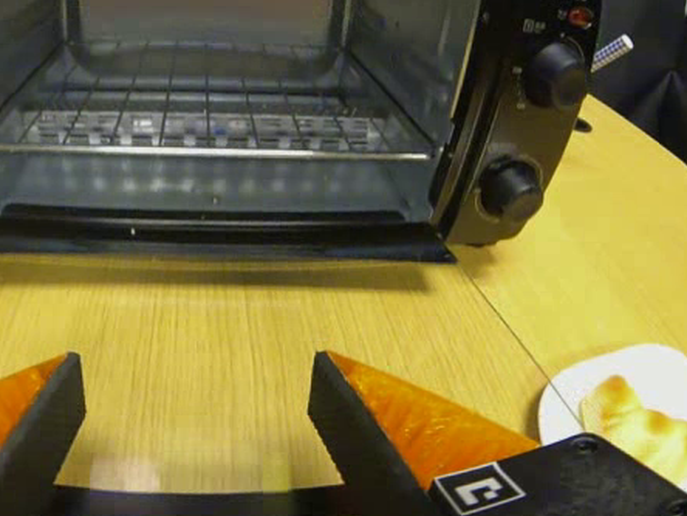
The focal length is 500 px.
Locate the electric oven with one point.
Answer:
(229,78)

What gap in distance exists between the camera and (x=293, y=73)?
0.379 meters

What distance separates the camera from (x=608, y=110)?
60.8 cm

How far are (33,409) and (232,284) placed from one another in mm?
156

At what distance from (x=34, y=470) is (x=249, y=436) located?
105 millimetres

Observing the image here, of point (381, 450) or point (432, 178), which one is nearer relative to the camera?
point (381, 450)

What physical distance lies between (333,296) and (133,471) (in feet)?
0.460

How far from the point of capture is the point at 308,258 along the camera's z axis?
0.866 ft

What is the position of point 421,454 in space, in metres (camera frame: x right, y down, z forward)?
(0.021, 0.054, 0.110)

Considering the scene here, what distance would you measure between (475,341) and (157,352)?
0.519ft

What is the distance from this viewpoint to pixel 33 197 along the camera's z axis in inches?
8.60

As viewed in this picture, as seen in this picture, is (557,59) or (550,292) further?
(550,292)

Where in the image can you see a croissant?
[655, 431]

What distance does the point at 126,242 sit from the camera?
8.79 inches

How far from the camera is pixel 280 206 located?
0.853ft

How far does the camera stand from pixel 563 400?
220mm

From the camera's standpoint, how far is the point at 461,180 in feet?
0.848

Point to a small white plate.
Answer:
[670,368]

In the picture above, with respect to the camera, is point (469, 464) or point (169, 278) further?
point (169, 278)

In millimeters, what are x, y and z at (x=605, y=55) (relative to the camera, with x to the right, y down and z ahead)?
(244, -177, 358)
